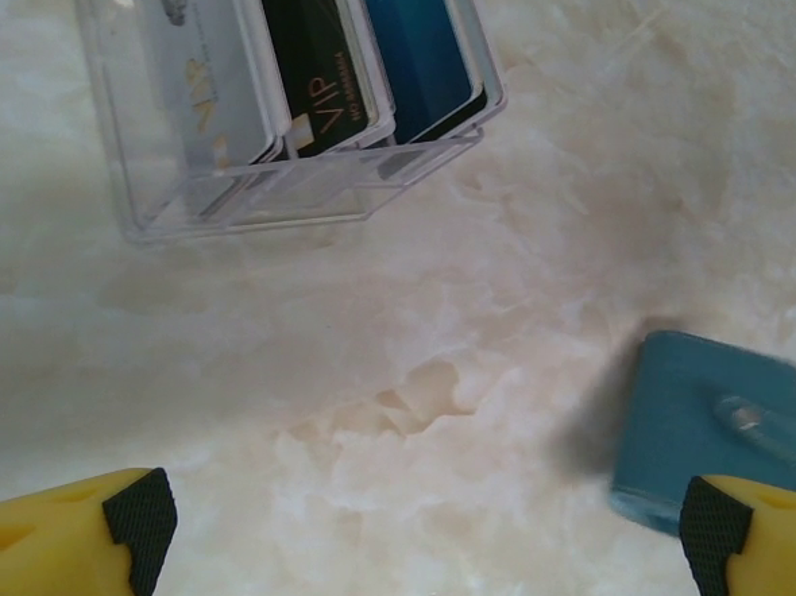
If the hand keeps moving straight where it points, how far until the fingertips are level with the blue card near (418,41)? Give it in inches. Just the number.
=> 5
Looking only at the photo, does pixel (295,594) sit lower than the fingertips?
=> Yes.
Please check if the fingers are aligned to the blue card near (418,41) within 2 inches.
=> No.
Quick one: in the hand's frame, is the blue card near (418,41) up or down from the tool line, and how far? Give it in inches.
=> up 3
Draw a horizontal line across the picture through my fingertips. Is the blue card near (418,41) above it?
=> Yes.
